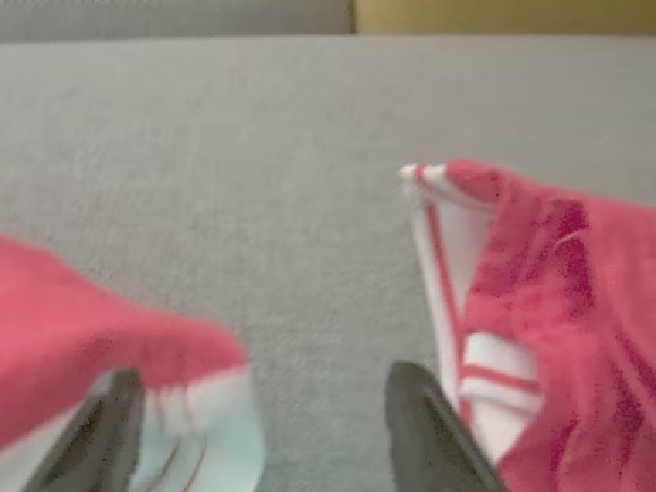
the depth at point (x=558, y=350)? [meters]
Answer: 0.155 meters
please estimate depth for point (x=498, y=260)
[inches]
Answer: 7.2 inches
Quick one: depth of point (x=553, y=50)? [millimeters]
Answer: 357 millimeters
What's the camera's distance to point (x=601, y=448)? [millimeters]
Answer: 143 millimeters
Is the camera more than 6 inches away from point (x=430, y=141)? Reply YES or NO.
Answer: YES
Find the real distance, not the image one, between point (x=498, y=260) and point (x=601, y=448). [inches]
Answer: 2.2 inches
